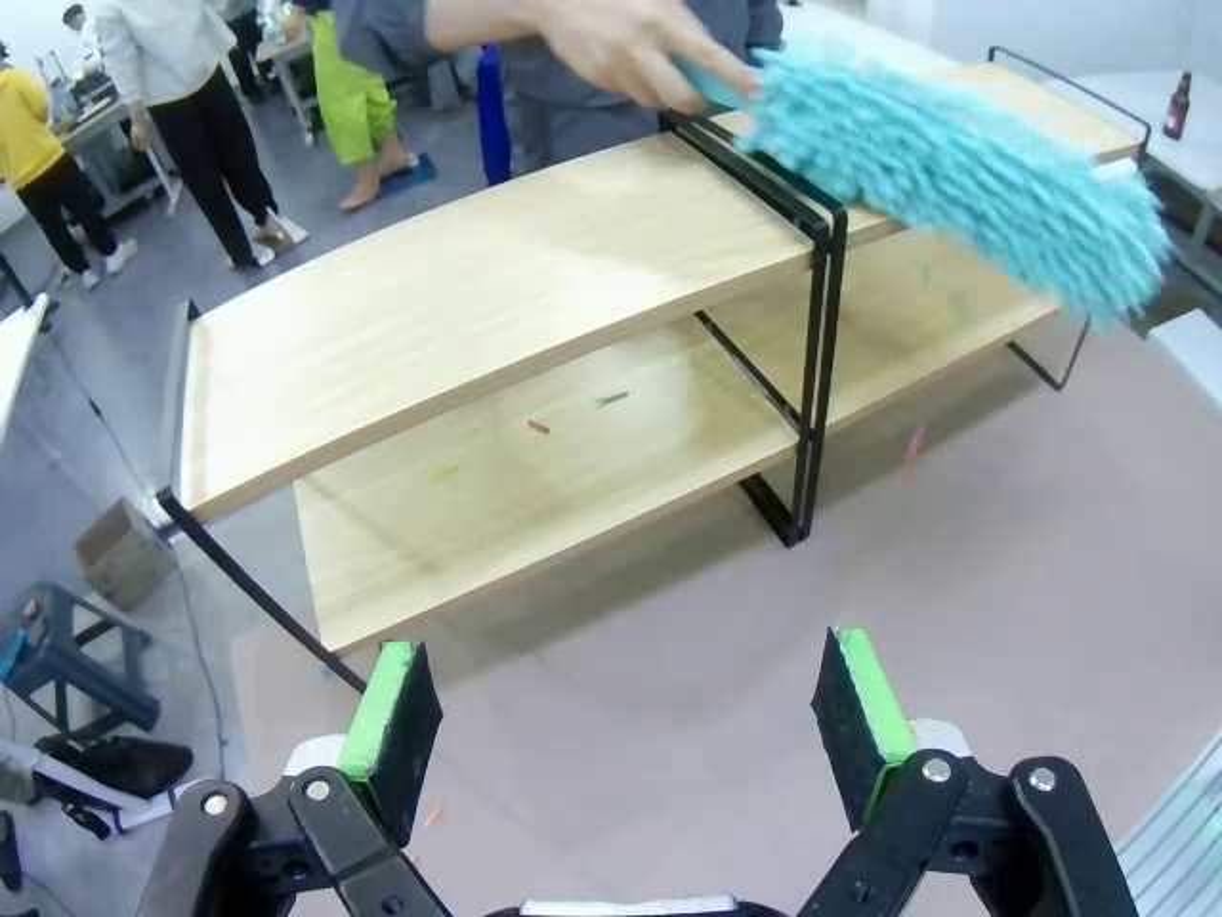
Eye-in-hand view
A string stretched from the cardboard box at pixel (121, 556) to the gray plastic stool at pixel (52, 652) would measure 424 mm.
